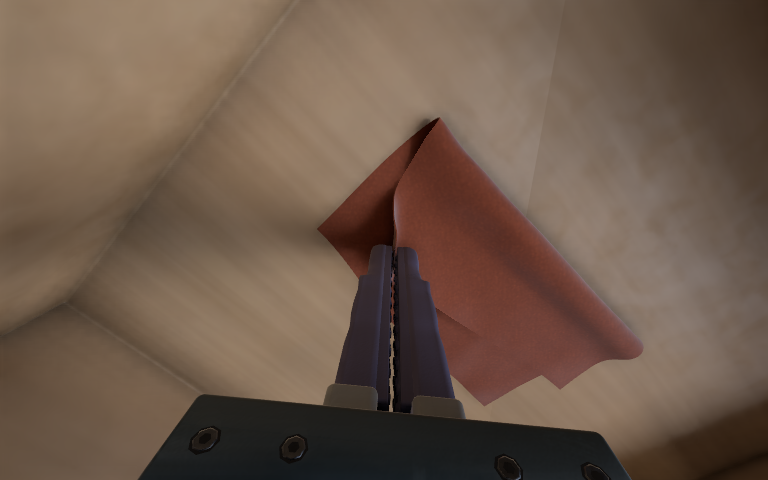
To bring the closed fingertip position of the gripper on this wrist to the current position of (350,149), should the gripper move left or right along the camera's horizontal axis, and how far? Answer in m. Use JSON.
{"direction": "left", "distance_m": 0.025}

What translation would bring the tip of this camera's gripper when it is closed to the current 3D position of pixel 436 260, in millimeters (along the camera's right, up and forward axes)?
(29, -2, 20)

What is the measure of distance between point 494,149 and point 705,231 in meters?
0.142

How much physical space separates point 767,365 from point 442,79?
31.3 cm

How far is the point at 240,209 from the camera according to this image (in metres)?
0.183

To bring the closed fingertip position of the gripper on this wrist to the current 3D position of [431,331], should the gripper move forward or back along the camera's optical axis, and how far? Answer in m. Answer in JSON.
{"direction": "back", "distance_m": 0.070}

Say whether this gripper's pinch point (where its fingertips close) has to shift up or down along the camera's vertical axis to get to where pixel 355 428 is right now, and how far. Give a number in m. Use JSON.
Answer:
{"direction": "down", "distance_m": 0.024}

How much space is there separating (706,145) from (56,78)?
282mm

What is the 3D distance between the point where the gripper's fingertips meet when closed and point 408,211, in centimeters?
3.1

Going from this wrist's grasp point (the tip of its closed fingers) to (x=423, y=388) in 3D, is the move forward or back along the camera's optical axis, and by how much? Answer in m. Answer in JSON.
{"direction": "back", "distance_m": 0.093}

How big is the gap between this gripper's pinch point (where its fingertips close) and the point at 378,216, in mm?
30

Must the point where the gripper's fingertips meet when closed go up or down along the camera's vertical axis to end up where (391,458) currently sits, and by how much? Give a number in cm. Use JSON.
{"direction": "down", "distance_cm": 2.6}

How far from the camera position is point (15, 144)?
0.294 feet

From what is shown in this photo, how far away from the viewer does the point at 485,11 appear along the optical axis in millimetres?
141

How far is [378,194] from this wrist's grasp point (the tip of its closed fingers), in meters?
0.040

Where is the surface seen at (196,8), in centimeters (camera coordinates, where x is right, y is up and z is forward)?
(-6.6, 8.1, 10.2)

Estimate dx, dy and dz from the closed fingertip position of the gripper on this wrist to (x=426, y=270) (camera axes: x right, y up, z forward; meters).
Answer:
(0.022, -0.009, 0.019)

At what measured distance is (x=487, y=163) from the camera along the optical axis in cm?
16.7

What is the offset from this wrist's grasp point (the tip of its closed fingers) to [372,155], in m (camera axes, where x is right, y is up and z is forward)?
(-0.012, 0.060, 0.000)

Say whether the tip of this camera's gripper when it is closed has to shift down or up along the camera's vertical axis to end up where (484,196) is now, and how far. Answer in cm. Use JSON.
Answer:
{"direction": "up", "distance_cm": 3.5}
